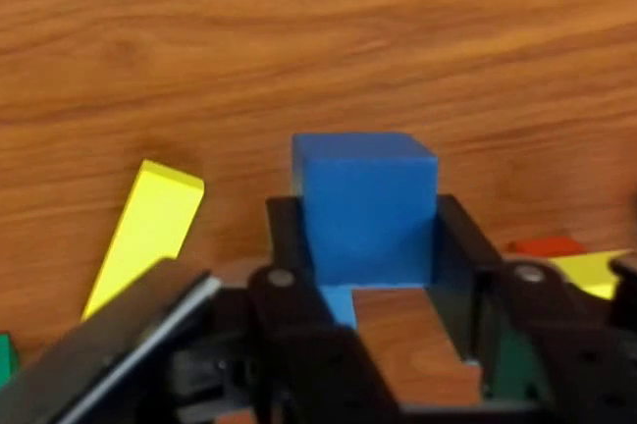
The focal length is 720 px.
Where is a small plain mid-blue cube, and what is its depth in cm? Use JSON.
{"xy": [364, 173], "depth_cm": 16.2}
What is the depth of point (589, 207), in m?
0.346
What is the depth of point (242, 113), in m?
0.318
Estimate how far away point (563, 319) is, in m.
0.115
